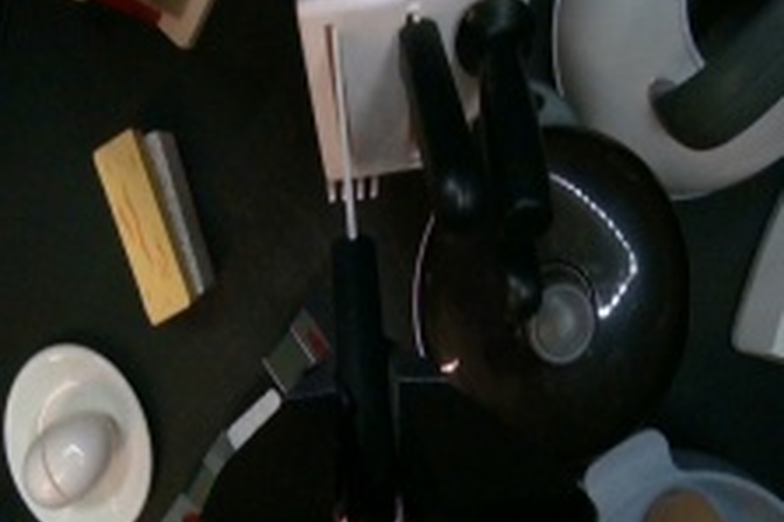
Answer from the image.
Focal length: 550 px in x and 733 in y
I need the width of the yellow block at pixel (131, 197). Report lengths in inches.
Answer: 1.0 inches
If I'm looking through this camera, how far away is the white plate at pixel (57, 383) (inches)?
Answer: 13.6 inches
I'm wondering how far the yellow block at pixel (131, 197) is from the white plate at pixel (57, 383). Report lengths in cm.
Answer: 11.8 centimetres
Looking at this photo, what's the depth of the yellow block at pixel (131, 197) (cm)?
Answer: 29.1 centimetres
